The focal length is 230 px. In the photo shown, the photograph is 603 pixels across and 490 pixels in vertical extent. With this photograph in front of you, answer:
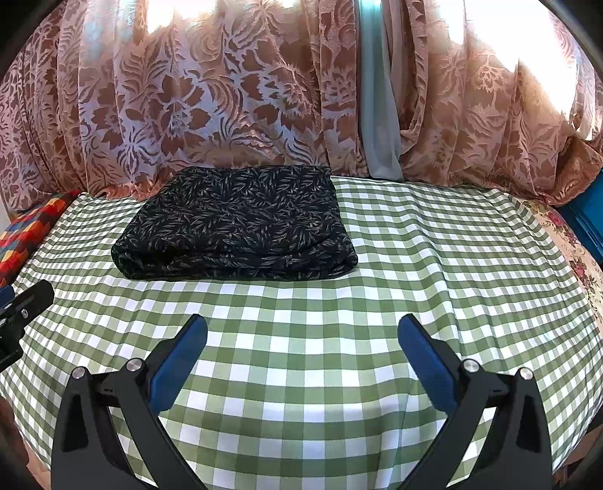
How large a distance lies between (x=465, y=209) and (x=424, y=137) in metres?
0.16

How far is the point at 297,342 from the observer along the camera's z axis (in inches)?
7.24

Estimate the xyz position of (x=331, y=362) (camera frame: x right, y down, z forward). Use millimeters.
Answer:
(25, 88, 171)

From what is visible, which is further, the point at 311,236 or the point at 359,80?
the point at 359,80

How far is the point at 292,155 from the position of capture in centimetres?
43.7

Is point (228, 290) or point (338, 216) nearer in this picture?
point (228, 290)

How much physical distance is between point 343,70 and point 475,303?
1.243 feet

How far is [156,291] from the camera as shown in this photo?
218mm

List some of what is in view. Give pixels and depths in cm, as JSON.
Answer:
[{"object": "pants", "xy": [241, 230], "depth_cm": 23.6}]

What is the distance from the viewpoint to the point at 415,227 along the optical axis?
12.04 inches

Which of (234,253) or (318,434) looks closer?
(318,434)

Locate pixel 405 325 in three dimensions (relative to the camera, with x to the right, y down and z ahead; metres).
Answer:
(0.051, 0.035, 0.100)

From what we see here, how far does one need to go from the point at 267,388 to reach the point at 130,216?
383 mm

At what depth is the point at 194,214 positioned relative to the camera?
246mm

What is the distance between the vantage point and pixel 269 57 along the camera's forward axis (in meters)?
0.28

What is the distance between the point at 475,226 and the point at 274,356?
388 mm

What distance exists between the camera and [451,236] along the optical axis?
12.10 inches

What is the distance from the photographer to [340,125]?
355 mm
